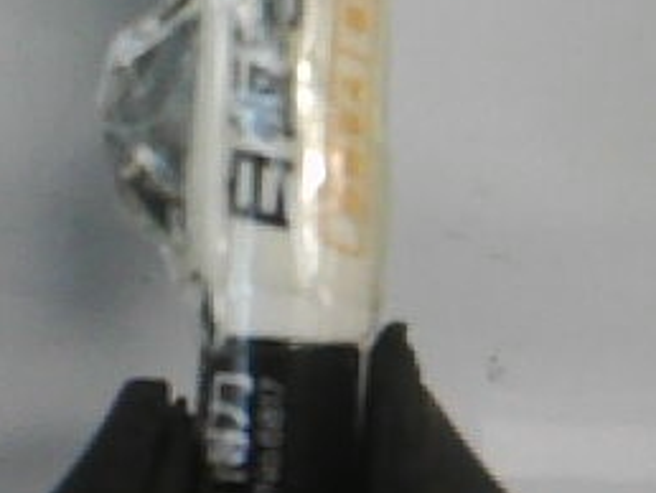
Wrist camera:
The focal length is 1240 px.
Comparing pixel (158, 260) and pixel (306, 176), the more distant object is pixel (158, 260).
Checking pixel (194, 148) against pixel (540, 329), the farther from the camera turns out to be pixel (540, 329).
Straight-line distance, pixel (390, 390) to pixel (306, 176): 2.1 centimetres.
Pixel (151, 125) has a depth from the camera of 12.4 centimetres.
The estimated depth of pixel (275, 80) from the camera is 11.5 centimetres.
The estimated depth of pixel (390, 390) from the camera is 11.6 centimetres.
